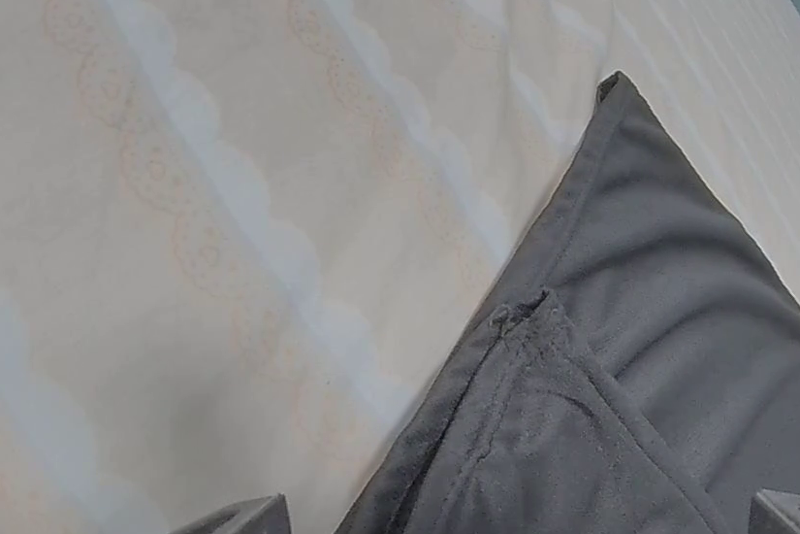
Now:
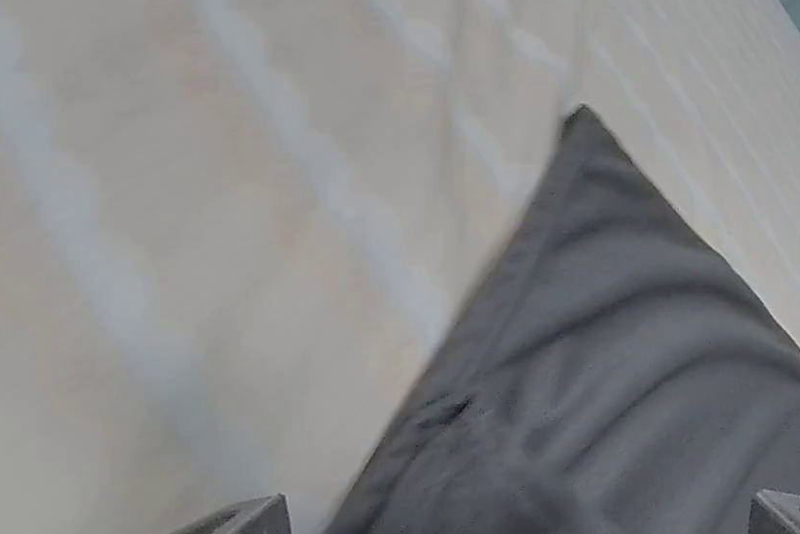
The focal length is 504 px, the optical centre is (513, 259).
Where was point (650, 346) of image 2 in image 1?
[676, 284]
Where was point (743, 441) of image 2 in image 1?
[754, 381]
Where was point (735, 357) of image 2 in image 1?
[748, 310]
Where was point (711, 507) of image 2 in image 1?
[729, 436]
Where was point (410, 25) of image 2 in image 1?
out of view
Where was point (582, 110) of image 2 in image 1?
[617, 76]
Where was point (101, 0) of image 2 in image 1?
out of view
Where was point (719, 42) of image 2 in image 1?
[729, 27]
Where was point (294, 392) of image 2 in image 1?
[391, 289]
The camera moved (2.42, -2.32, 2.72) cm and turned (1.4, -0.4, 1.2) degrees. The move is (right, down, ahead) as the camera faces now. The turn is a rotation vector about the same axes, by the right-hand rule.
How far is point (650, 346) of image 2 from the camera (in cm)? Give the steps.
In image 1: (676, 284)
Lens distortion: small
With the camera's turn undone = (676, 284) rotated by (-1.4, 0.4, -1.2) degrees = (681, 293)
Parallax in y = 293 − 346 = -53 px
Pixels from centre = 293 − 259 = 34 px
Depth = (focal length × move down − pixels from centre × move ahead) ÷ parallax = (504 × (-2.32) − 34 × 2.72) ÷ (-53) = (-1169.28 − 92.48) ÷ (-53) = -1261.76 ÷ (-53) = 23.8 cm
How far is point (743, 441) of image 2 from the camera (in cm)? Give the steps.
In image 1: (754, 381)
Lens distortion: too large to triangulate
Estimated depth ≈ 26.4 cm
